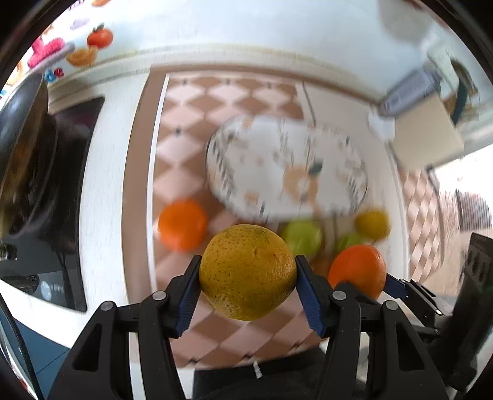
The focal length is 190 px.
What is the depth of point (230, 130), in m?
0.266
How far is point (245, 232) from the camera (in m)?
0.110
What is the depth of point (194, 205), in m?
0.216
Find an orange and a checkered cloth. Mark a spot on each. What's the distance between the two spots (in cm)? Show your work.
Orange: at (182, 224), depth ≈ 20.5 cm
Checkered cloth: at (201, 100), depth ≈ 28.8 cm
Gap across the image ≈ 20.9 cm
Depth gap = 28.8 - 20.5 = 8.3 cm
Straight-line distance = √(gap across the image² + depth gap²) = √(20.9² + 8.3²) = 22.5 cm
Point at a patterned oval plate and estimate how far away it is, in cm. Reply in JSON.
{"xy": [271, 168], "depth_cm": 28.0}
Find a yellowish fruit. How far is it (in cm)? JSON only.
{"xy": [247, 272], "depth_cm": 9.2}
